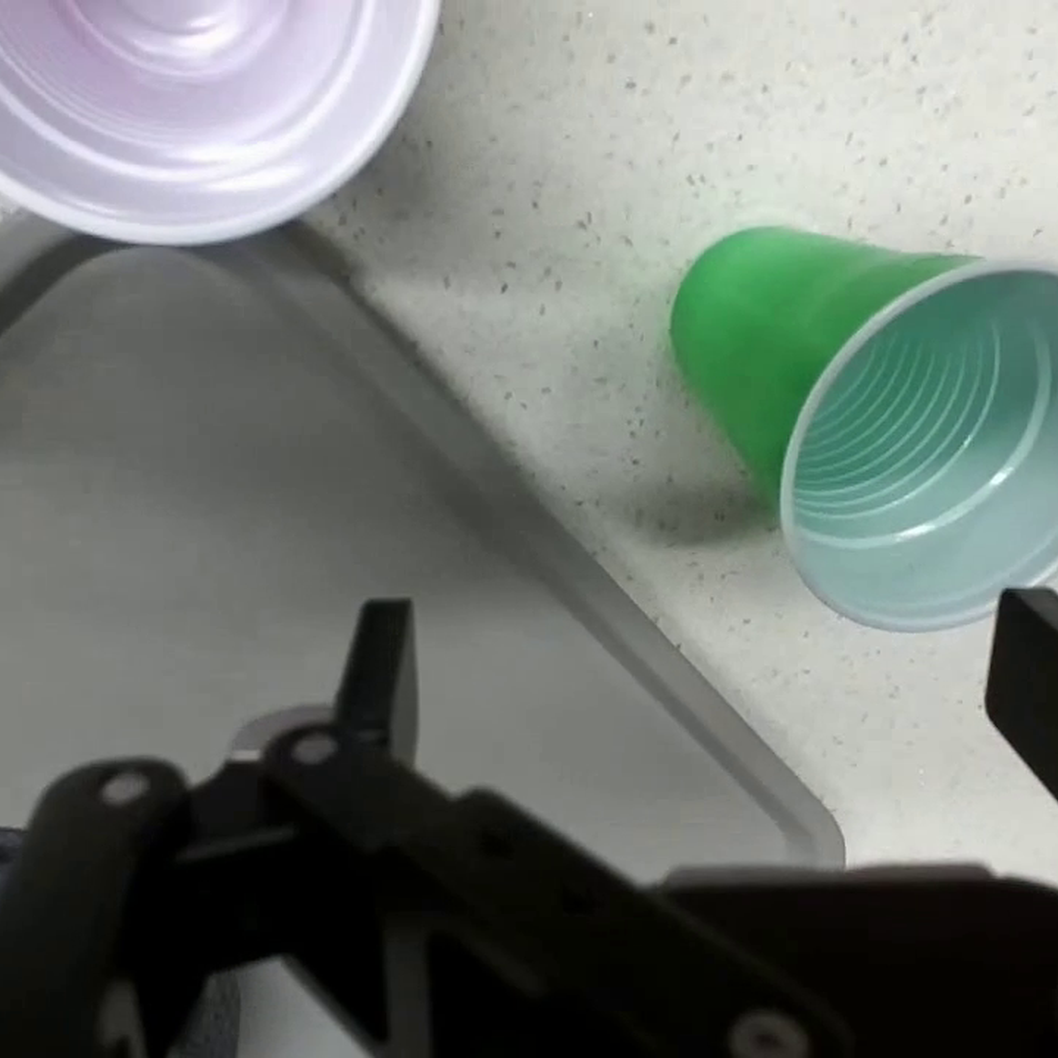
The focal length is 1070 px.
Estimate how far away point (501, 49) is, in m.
0.294
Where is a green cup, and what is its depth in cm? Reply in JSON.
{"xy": [920, 384], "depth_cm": 30.7}
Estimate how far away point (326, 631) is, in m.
0.360
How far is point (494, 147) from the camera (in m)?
0.305
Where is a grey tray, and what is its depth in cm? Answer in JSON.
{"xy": [38, 563], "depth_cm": 32.6}
